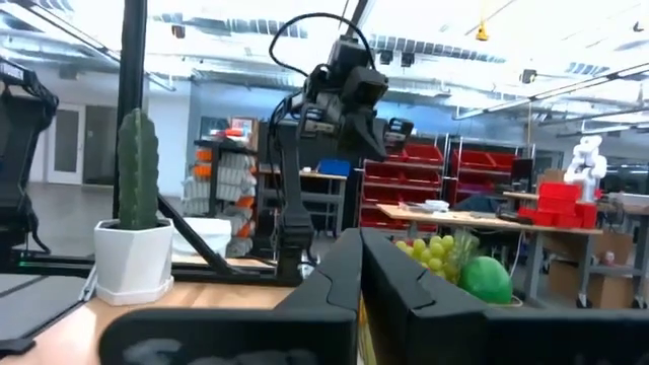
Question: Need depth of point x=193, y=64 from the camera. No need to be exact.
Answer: 5.18 m.

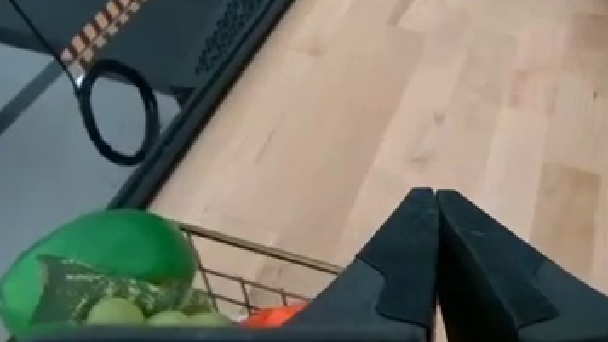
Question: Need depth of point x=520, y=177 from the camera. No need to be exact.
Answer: 0.45 m.

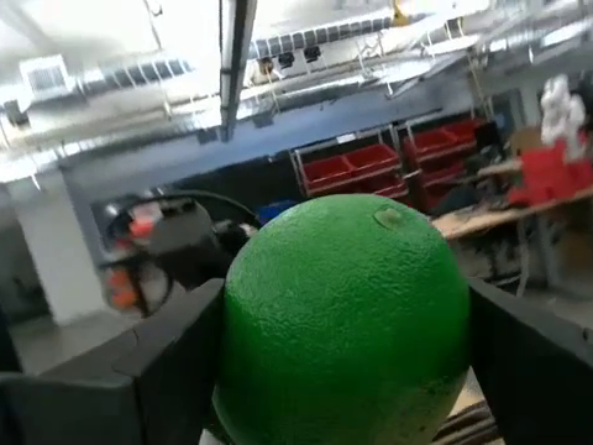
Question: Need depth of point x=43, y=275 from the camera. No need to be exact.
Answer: 5.00 m.

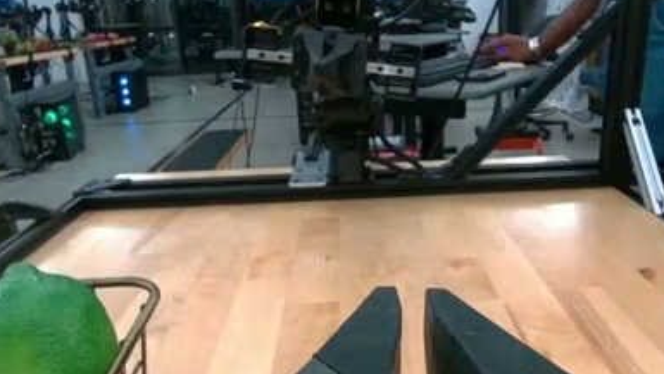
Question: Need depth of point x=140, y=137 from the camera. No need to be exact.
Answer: 5.24 m.

